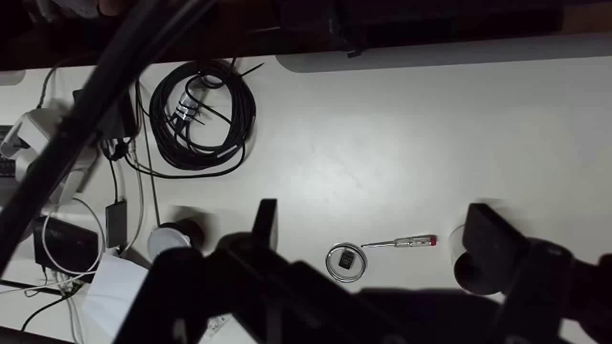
Compute the depth of point (44, 117) in camera coordinates. Roughly is fine.
29 inches
Point (267, 96) to point (20, 328), how far? Roughly is fine.
42 inches
Depth-wise, which is further back, point (20, 328) or point (140, 316)?
point (20, 328)
How far away from the viewer does point (213, 266) sit? Roughly is fine.
4 inches
From the camera's point of view, is point (267, 96) or point (418, 307) farther away?
point (267, 96)
i need the depth for point (140, 203)
Roughly is fine.
32 inches
